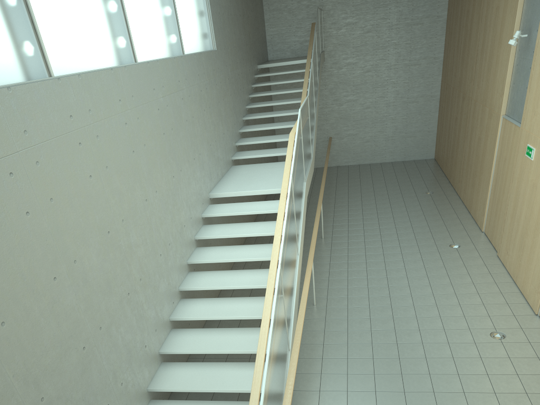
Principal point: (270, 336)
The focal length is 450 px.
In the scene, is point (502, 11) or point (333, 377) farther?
point (502, 11)

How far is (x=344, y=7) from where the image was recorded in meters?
11.6

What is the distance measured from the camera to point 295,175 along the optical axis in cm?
564

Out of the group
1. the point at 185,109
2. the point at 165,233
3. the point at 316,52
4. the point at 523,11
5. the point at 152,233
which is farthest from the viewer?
the point at 316,52

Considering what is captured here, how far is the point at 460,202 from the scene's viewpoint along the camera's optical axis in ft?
33.0

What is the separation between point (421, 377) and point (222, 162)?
204 inches

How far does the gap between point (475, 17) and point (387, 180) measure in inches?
155

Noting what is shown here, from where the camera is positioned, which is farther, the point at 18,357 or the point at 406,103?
the point at 406,103

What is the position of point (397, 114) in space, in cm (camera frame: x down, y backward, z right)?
(-638, -1285, 365)

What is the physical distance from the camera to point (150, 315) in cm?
503

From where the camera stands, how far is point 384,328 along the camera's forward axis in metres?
6.25

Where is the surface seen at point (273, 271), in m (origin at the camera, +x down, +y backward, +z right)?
(-0.68, -4.70, 0.04)

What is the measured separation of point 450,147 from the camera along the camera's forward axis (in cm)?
1126

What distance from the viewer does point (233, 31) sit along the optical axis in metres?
8.78

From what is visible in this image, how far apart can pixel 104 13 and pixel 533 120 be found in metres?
5.50

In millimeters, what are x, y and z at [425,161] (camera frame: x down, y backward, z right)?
(-5191, -13250, 4593)

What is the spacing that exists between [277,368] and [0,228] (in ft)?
7.92

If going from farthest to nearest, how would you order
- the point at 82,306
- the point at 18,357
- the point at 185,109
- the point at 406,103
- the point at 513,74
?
1. the point at 406,103
2. the point at 513,74
3. the point at 185,109
4. the point at 82,306
5. the point at 18,357

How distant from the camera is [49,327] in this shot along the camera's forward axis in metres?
3.36

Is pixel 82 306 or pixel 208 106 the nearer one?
pixel 82 306

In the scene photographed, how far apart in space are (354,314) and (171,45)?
14.3 feet

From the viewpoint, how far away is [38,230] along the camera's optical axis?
3.25m

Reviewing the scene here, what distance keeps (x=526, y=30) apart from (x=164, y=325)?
22.0 ft
